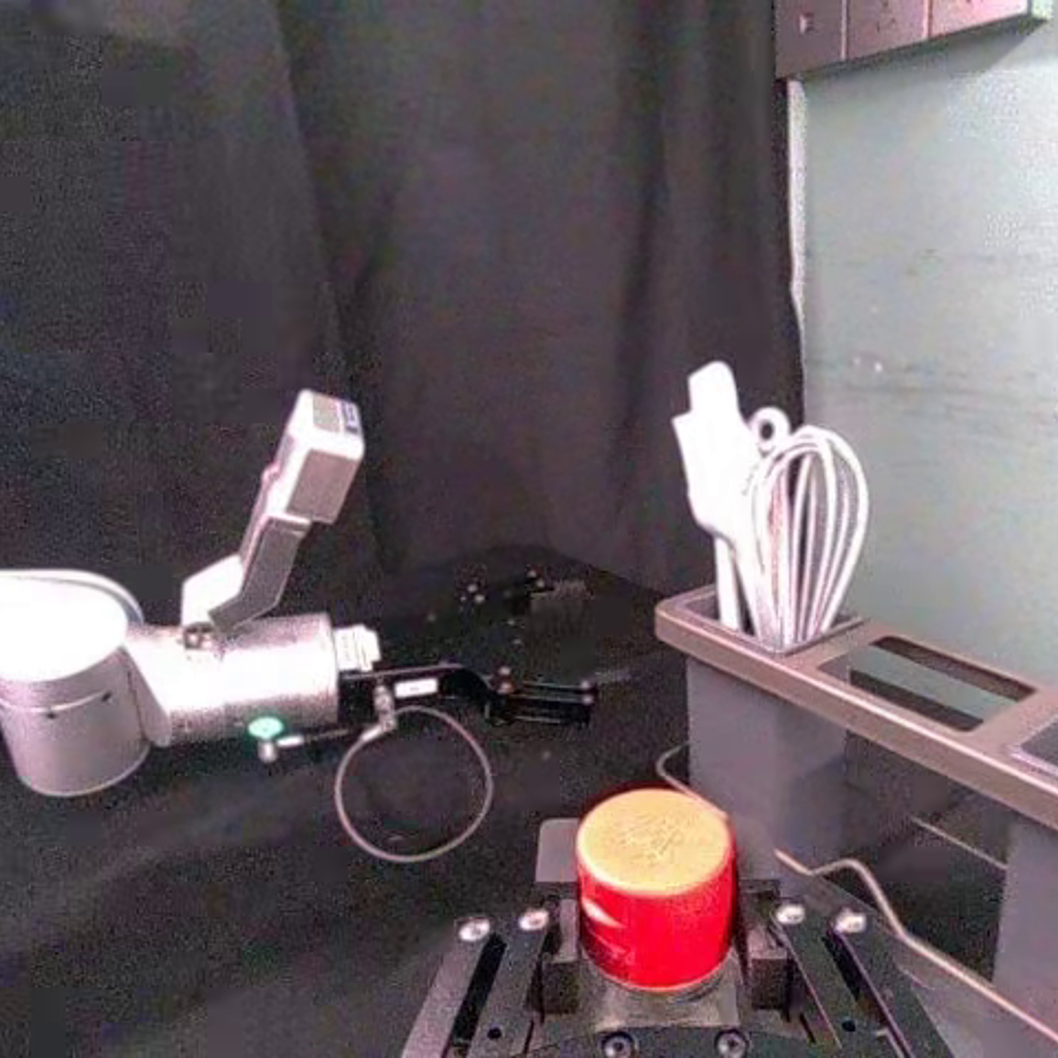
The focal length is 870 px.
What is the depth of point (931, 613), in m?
0.94
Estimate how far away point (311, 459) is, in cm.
34.9
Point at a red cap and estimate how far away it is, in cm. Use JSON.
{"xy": [657, 889], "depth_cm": 13.0}
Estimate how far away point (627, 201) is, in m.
0.89
